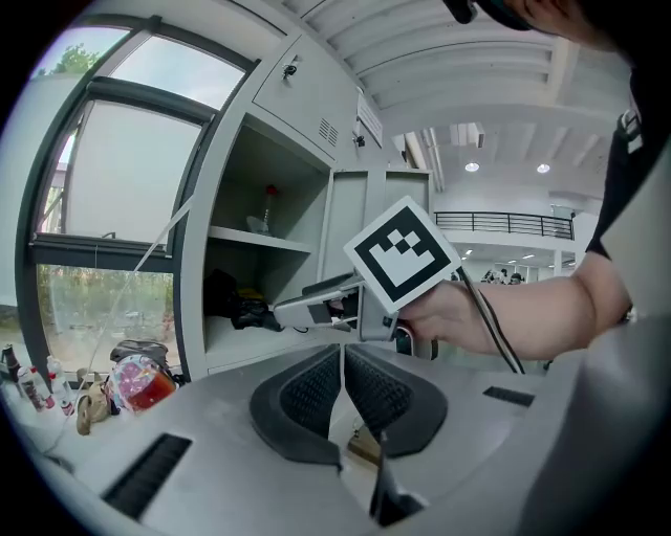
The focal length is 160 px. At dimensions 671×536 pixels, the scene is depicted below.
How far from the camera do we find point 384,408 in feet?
0.21

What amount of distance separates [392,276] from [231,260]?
63.1 centimetres

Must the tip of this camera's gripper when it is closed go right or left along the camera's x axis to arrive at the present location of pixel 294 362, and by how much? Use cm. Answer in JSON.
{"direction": "left", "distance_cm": 3.1}

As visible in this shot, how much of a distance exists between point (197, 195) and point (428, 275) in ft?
0.95

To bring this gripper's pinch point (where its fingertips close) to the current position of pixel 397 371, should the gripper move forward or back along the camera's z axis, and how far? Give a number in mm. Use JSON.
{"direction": "back", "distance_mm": 44}

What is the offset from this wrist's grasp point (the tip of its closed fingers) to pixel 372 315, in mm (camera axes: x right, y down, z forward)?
(20, -14, 12)

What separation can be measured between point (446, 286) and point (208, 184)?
12.75 inches

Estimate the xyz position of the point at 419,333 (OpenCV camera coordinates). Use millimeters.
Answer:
(82, 66, 141)

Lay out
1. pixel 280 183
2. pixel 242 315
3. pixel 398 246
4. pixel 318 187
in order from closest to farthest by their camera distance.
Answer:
1. pixel 398 246
2. pixel 242 315
3. pixel 318 187
4. pixel 280 183

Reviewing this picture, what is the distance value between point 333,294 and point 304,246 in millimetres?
282

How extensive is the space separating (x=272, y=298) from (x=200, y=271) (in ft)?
1.24

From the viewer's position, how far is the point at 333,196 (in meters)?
0.39

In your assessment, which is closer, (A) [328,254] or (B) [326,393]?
(B) [326,393]

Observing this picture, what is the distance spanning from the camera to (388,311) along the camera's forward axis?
114 millimetres

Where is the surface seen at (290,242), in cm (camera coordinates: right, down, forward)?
(-11.2, -6.1, 37.1)

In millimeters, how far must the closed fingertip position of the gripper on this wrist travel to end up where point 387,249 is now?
72

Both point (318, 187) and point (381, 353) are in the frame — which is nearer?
point (381, 353)

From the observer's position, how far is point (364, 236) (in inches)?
4.66

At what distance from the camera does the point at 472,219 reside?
4.86 meters

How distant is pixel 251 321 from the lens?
0.32m

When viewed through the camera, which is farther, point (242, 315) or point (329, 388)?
point (242, 315)

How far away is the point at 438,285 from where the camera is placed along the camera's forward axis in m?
0.13

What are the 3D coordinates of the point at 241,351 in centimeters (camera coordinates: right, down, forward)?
(-17.2, 15.2, 24.0)

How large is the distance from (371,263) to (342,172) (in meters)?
0.35

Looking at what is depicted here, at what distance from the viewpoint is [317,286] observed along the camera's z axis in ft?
0.62

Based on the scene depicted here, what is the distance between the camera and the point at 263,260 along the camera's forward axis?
1.974 feet

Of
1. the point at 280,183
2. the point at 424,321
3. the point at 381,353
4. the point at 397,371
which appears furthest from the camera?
the point at 280,183
